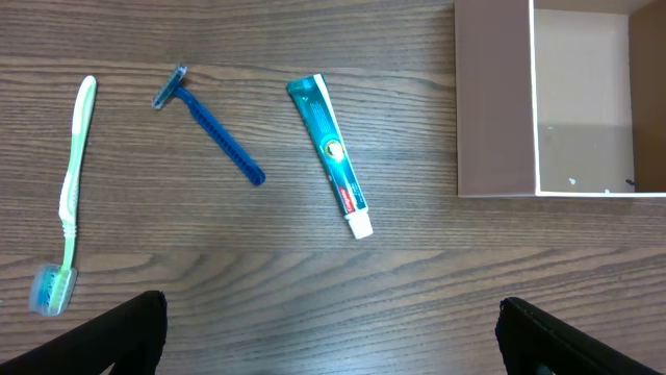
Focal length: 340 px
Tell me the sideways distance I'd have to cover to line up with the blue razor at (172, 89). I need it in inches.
5.2in to the left
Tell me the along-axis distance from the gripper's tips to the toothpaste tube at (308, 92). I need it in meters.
roughly 0.225m
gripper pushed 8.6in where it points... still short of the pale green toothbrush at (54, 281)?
no
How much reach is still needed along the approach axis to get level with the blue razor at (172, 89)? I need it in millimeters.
roughly 210mm
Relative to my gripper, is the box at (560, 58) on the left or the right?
right
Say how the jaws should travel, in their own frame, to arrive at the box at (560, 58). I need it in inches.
8.7in to the right, 1.7in up, 11.0in forward
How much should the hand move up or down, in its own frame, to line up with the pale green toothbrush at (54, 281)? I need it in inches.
4.2in down
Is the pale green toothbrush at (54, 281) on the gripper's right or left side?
left
